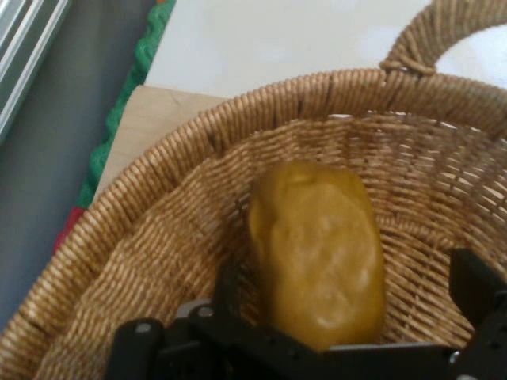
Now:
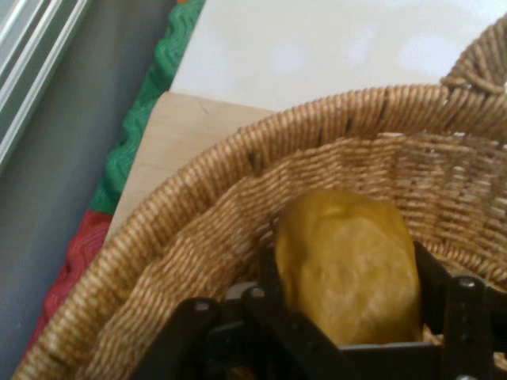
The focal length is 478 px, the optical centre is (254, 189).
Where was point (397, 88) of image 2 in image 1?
[340, 72]
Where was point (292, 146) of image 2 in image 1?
[249, 127]
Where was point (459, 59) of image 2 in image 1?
[394, 45]
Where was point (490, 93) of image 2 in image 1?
[422, 74]
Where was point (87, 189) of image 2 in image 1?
[73, 187]
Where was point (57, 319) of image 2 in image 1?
[35, 289]
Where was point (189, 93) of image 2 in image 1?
[162, 87]
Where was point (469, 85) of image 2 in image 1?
[404, 68]
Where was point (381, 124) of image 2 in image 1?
[329, 106]
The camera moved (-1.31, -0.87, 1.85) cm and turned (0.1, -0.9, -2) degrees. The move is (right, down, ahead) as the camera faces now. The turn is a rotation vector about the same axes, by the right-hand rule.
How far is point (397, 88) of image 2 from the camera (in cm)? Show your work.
Match in image 1: (340, 72)
Lens distortion: small
With the camera's turn undone = (340, 72) rotated by (-0.1, 0.9, 2) degrees = (352, 76)
Parallax in x = 352 - 397 = -45 px
Pixels from centre = 352 - 254 = 98 px
Depth = (focal length * move right - pixels from centre * move ahead) / parallax = (478 * (-1.31) - 98 * 1.85) / (-45) = (-626.18 - 181.3) / (-45) = -807.48 / (-45) = 17.9 cm
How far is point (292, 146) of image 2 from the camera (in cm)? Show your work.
Match in image 1: (249, 127)
Lens distortion: small
With the camera's turn undone = (249, 127) rotated by (-0.1, 0.9, 2) degrees = (259, 128)
Parallax in x = 259 - 292 = -33 px
Pixels from centre = 259 - 254 = 5 px
Depth = (focal length * move right - pixels from centre * move ahead) / parallax = (478 * (-1.31) - 5 * 1.85) / (-33) = (-626.18 - 9.25) / (-33) = -635.43 / (-33) = 19.3 cm
